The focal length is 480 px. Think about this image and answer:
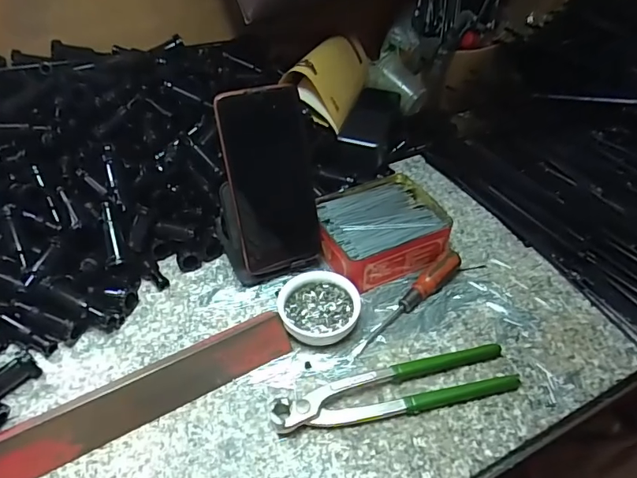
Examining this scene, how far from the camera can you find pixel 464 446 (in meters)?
0.362

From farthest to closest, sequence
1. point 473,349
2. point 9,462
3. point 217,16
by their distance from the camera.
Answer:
1. point 217,16
2. point 473,349
3. point 9,462

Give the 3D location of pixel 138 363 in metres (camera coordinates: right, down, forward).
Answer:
(-0.157, 0.108, 0.417)

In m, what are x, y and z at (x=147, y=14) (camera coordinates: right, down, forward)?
(-0.224, -0.294, 0.625)

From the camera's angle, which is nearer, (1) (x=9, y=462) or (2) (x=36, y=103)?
(1) (x=9, y=462)

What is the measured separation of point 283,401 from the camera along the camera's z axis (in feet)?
1.220

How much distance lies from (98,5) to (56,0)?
0.155 ft

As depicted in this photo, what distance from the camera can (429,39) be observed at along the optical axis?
2.272 feet

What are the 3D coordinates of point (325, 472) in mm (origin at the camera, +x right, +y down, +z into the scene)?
(5, 170, 348)

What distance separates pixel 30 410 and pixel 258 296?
0.208 m

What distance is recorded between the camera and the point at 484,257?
50.9cm

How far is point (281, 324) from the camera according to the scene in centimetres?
42.2

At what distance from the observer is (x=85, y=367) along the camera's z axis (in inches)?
16.32

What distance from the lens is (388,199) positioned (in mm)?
523

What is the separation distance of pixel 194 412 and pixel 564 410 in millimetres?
296

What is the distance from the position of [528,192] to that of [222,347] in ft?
1.270

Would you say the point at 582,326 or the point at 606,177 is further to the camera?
the point at 606,177

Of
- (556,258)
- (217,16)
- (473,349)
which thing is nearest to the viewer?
(473,349)

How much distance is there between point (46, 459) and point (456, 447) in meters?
0.302

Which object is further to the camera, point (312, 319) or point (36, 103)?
point (36, 103)

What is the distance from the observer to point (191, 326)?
0.444 m

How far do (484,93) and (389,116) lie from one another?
201 mm

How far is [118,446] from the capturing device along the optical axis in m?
0.363
